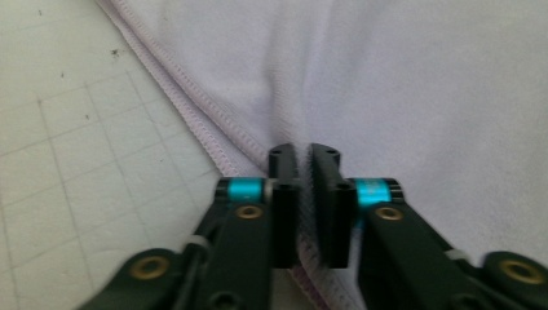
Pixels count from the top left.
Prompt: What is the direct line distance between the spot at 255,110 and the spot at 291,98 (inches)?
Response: about 0.7 inches

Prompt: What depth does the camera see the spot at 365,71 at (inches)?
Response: about 6.1 inches

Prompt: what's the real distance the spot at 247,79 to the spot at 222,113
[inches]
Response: about 1.1 inches

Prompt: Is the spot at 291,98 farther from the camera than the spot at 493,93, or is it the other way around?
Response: the spot at 493,93

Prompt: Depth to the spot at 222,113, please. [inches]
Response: about 4.6 inches

